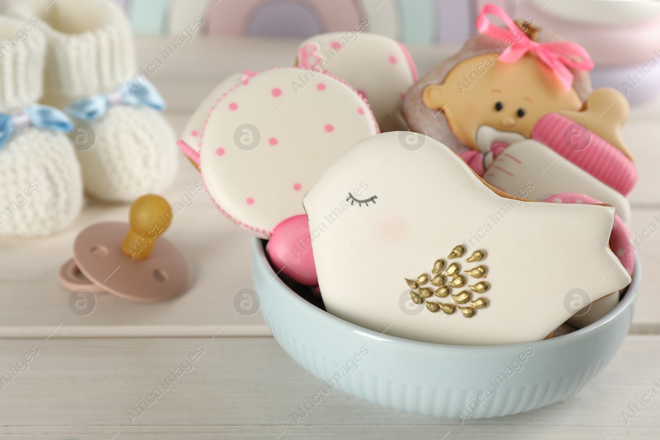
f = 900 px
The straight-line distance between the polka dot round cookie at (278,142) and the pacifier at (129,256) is 10 centimeters.
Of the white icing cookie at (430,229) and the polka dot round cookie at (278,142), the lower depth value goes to the white icing cookie.
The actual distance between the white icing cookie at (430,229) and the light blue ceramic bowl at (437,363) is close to 5 centimeters.
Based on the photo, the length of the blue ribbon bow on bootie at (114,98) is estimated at 5 centimeters.
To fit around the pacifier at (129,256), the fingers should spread 4 centimeters.
